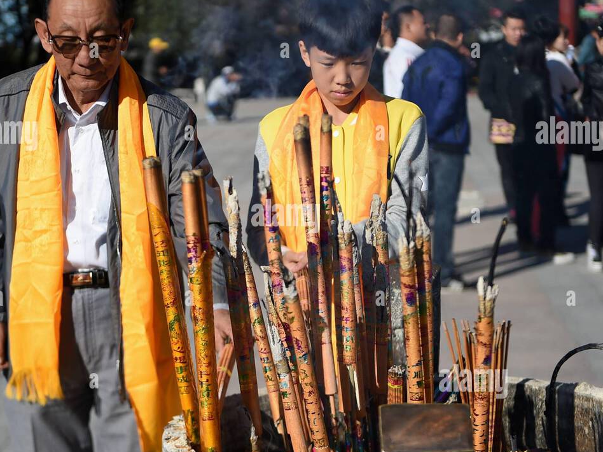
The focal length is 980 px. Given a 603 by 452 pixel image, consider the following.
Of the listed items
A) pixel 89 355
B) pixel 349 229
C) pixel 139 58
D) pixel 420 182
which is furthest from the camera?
pixel 139 58

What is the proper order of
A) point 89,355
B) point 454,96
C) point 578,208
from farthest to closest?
point 578,208, point 454,96, point 89,355

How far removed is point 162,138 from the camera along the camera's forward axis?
231 centimetres

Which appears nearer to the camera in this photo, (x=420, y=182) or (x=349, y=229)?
(x=349, y=229)

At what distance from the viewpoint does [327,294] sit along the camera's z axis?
1830 millimetres

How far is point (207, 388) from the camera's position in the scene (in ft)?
5.70

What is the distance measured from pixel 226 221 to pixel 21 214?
1.70 ft

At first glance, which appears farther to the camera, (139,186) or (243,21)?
(243,21)

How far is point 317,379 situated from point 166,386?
0.79 metres

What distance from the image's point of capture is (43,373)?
248 centimetres

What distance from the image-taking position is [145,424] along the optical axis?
2550 mm

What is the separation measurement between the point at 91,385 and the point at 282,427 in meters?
0.84

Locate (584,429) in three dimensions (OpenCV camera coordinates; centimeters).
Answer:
(60, 43, 207)

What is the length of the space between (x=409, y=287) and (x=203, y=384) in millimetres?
409

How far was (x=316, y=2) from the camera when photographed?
2044mm

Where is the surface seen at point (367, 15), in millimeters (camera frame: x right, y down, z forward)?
(135, -427, 2000)

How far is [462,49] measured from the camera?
599cm

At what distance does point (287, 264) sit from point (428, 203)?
358 mm

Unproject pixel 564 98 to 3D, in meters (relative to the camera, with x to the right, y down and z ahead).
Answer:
(1.94, -0.94, 7.28)

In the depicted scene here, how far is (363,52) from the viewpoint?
200 centimetres

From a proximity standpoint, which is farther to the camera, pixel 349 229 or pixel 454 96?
pixel 454 96

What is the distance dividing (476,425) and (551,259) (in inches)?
219

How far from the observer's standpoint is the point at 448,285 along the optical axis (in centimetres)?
624
